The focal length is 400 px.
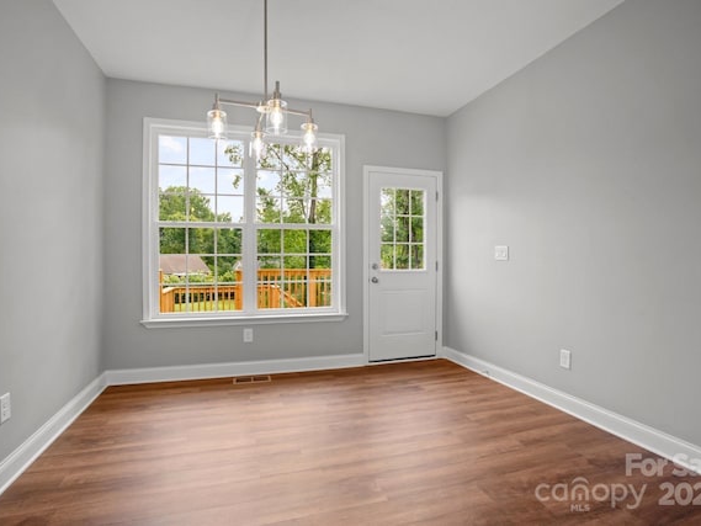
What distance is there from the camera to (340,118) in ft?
13.3

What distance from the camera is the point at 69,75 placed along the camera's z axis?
2.74m

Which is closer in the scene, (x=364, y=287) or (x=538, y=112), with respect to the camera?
(x=538, y=112)

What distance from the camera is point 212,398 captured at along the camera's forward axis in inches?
125

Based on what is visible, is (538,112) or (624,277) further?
(538,112)

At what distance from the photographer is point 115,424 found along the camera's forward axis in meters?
2.70

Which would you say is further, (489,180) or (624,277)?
(489,180)

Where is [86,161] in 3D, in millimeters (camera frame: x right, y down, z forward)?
(-1996, -766, 3068)

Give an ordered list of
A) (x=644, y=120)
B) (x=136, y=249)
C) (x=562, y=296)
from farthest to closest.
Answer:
(x=136, y=249) > (x=562, y=296) > (x=644, y=120)

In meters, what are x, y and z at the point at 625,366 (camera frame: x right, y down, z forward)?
(1.72, 0.65, 2.46)

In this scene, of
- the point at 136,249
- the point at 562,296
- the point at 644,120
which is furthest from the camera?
the point at 136,249

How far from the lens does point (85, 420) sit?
276cm

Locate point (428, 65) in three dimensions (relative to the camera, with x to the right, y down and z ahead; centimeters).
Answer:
(64, -161, 324)

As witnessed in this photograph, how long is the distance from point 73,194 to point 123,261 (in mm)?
850

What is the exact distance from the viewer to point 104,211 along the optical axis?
136 inches

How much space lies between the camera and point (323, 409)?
293cm

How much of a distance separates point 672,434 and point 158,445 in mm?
2960

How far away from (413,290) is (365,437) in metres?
2.10

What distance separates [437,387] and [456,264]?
141 cm

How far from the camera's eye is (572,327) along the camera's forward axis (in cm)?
282

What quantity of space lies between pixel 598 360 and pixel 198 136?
3759mm

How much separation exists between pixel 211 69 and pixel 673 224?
3.45 meters

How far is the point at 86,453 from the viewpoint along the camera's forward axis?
90.5 inches
